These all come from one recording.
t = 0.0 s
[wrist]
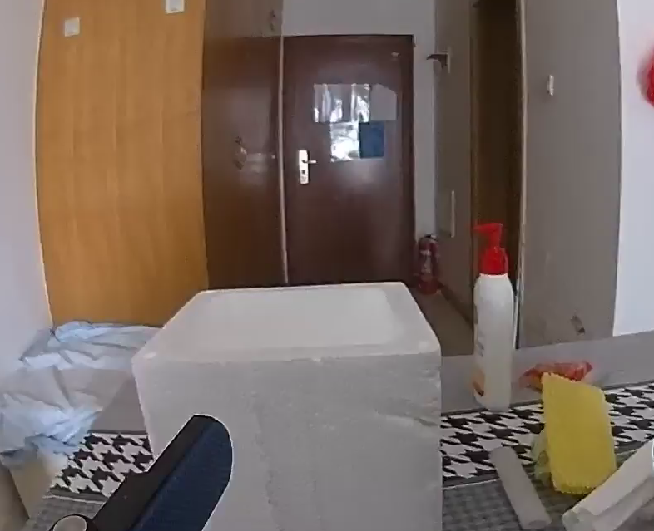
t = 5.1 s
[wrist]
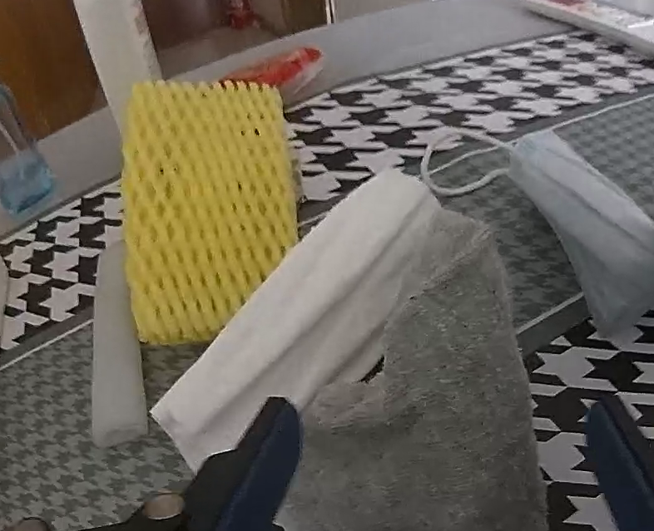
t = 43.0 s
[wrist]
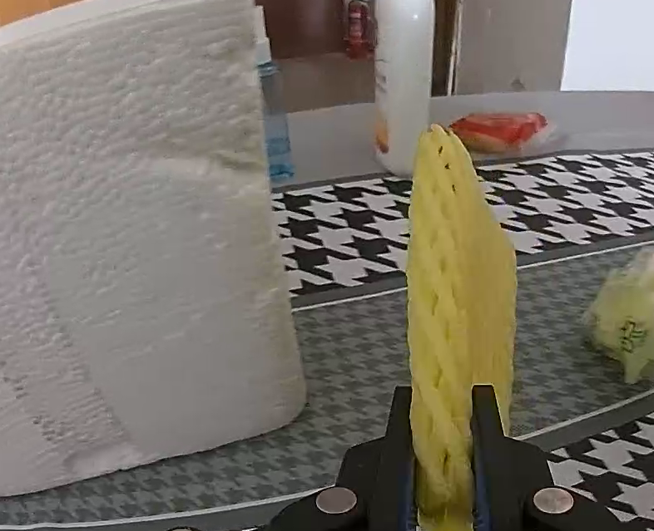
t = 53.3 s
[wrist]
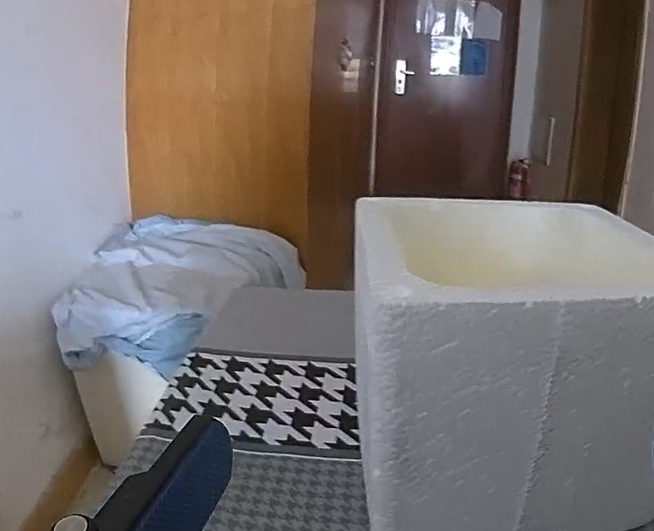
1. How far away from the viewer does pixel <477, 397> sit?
It's roughly 19.9 centimetres from the lens.
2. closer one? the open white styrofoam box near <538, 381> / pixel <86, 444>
It looks like the open white styrofoam box near <538, 381> is nearer.
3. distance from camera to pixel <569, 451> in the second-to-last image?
Roughly 17.8 centimetres from the viewpoint.
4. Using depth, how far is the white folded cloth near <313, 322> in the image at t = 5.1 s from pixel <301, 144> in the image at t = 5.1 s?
Straight line: 16.6 centimetres.
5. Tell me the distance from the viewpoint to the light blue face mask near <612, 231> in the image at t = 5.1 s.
The depth is 14.0 centimetres.
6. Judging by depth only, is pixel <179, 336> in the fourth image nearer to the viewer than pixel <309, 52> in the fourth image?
yep
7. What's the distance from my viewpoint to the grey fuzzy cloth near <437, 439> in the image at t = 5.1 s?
10.7 centimetres or so.
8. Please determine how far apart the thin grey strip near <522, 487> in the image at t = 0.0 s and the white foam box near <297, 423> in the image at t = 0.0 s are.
The distance is about 20.8 centimetres.
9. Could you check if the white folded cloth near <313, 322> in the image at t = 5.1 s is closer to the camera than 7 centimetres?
nope
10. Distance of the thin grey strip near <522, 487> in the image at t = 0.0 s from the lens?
36.3 centimetres from the camera.
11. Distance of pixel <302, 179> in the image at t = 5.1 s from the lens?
Its depth is about 26.7 centimetres.
